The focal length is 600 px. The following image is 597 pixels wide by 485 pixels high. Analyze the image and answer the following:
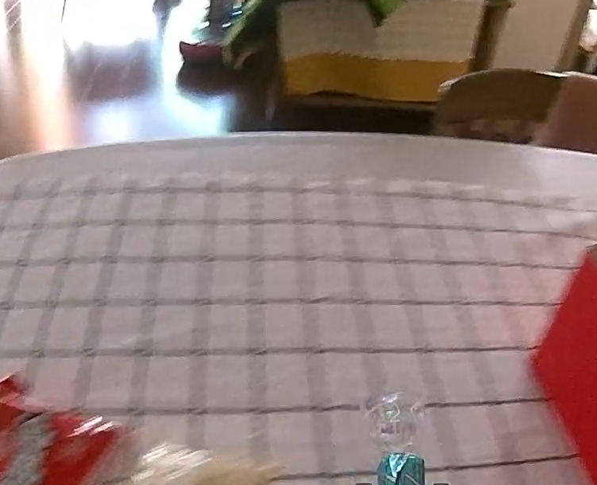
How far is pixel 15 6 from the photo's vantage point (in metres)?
3.54

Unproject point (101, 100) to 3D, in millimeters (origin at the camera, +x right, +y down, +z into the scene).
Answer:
(-844, -622, 2405)

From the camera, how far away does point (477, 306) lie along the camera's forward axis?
0.44m

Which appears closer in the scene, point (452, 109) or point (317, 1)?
point (452, 109)

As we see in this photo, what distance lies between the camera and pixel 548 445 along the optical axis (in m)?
0.34

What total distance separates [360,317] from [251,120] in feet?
6.43

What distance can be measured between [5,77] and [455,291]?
2.82m

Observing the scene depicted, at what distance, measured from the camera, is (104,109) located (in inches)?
92.26

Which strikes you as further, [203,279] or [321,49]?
[321,49]

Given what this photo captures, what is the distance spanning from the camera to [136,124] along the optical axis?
2235 mm

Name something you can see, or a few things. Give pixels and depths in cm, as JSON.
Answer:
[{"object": "red chip bag", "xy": [17, 463], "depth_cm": 27.6}, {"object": "checked tablecloth", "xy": [247, 271], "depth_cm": 45.0}]

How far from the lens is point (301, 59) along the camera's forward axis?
1905 millimetres

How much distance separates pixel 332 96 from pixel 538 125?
4.044ft

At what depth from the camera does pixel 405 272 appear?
0.46m

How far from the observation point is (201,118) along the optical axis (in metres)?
2.30

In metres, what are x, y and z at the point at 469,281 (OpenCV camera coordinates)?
(0.135, 0.029, 0.459)

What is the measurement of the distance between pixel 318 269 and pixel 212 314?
0.09m

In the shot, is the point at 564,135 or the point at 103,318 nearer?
the point at 103,318
